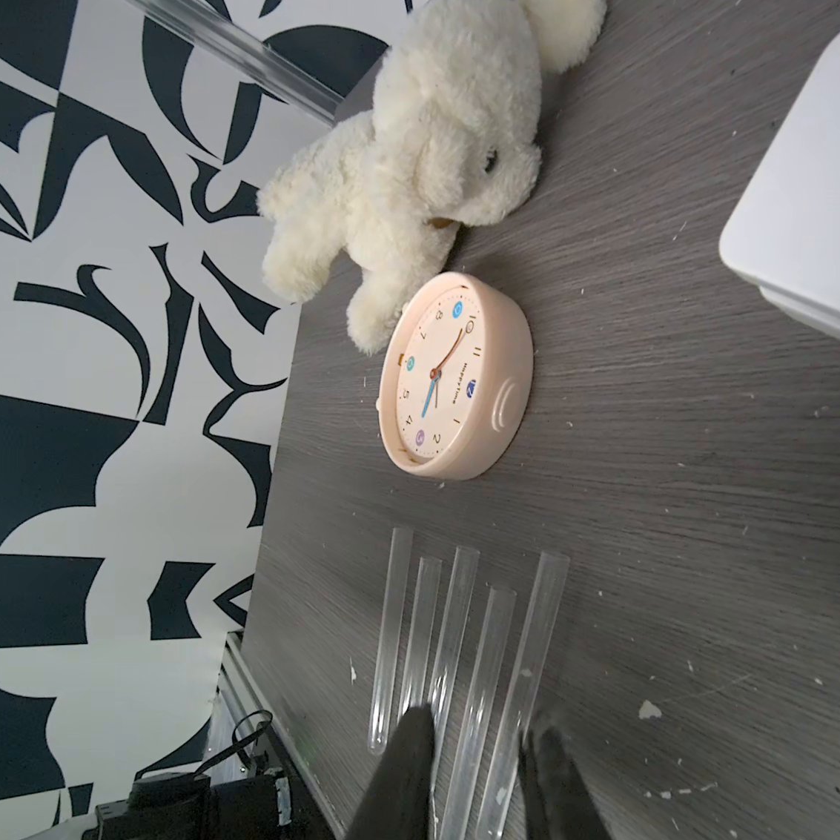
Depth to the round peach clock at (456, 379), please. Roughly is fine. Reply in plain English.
Maybe 30 cm.
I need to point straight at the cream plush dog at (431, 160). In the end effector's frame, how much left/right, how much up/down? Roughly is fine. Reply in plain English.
You'd move 4 cm to the left and 10 cm up.
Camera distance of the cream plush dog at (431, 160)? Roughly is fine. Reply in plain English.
27 cm, roughly.
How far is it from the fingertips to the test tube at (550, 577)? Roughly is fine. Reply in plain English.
17 cm away.
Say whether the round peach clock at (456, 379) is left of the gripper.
Yes
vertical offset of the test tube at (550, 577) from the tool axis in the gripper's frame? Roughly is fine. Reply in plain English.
The gripper's vertical error to the test tube at (550, 577), expressed in its own frame, is 8 cm down.
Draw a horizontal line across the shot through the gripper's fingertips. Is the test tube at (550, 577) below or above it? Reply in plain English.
In the shot, the test tube at (550, 577) is above the gripper's fingertips.
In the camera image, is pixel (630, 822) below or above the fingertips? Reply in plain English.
Pixel (630, 822) appears below the fingertips in the camera image.
